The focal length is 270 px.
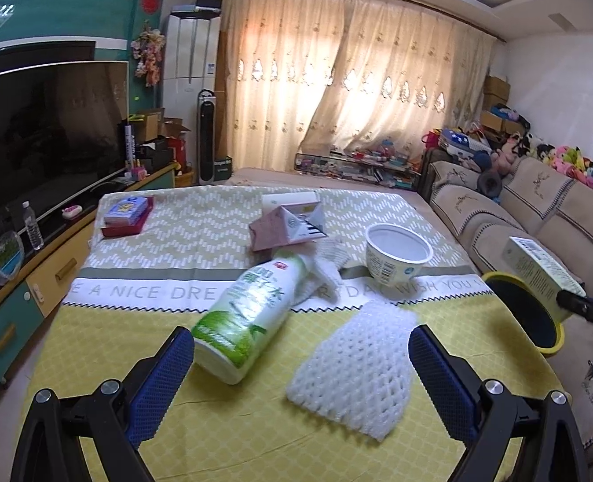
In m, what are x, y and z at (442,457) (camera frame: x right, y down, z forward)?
(0.117, 0.169, 0.139)

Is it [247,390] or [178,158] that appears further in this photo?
[178,158]

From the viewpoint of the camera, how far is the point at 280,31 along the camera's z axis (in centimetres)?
218.5

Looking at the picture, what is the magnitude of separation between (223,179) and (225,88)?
103.2 centimetres

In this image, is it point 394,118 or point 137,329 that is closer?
point 137,329

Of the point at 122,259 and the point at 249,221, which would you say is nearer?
the point at 122,259

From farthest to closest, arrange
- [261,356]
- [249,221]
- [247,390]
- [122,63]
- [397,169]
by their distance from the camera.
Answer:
[397,169], [122,63], [249,221], [261,356], [247,390]

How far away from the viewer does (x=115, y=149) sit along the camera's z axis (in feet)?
5.09

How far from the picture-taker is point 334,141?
279.5cm

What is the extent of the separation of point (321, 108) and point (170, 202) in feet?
8.55

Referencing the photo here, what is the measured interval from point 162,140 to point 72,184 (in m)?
0.87

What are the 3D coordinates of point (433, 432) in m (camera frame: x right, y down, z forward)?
(0.114, 0.156, 0.160)

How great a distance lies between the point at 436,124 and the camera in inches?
99.29

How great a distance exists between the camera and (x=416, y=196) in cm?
240.0

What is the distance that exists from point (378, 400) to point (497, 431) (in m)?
0.15

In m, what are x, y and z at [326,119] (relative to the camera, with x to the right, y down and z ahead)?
(0.314, -1.304, 2.690)

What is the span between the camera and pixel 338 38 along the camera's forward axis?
220.0 centimetres

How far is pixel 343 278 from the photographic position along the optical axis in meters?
0.33

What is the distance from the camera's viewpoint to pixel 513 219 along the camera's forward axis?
5.107 feet

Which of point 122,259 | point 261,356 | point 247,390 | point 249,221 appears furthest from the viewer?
point 249,221

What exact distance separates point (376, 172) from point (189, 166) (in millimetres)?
1784

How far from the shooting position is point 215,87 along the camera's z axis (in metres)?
2.36

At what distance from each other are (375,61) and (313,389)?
118.28 inches
